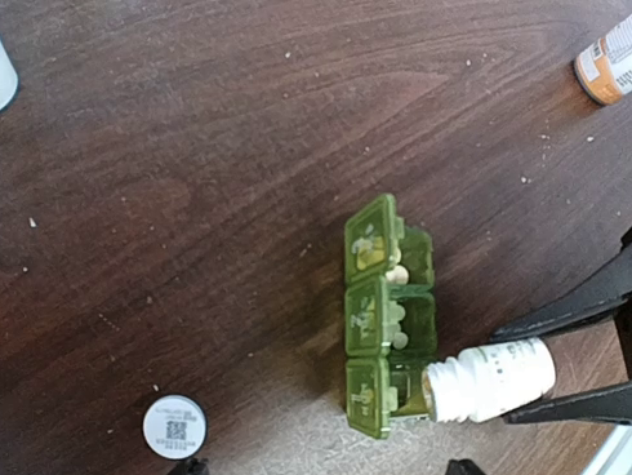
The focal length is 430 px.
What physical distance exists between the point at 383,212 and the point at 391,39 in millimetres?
161

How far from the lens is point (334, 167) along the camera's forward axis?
221 mm

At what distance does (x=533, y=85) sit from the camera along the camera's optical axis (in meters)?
0.293

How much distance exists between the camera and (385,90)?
245 millimetres

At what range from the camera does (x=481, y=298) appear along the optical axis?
0.226 meters

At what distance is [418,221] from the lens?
227 mm

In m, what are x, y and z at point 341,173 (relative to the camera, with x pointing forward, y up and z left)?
(0.221, 0.033, -0.013)

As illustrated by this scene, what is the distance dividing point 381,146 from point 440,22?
127mm

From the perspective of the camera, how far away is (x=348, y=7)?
258mm

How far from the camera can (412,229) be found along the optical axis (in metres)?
0.202

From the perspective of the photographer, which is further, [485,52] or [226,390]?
[485,52]

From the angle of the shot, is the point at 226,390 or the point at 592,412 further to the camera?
the point at 226,390

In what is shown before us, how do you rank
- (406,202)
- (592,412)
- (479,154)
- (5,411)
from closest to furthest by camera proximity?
(592,412) → (5,411) → (406,202) → (479,154)

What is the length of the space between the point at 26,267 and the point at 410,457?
20.3 cm

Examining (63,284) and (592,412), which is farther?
(63,284)

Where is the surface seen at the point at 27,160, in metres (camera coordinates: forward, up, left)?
(0.177, 0.038, 0.139)

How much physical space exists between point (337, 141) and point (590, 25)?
0.357 metres

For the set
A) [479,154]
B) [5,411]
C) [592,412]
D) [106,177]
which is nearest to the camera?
[592,412]

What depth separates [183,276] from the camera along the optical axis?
18.6cm

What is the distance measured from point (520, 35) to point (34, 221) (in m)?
0.365

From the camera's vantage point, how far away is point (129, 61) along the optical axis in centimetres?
20.5

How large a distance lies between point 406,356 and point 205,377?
91 millimetres

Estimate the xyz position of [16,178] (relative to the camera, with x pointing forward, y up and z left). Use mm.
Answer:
(173, 30, 143)
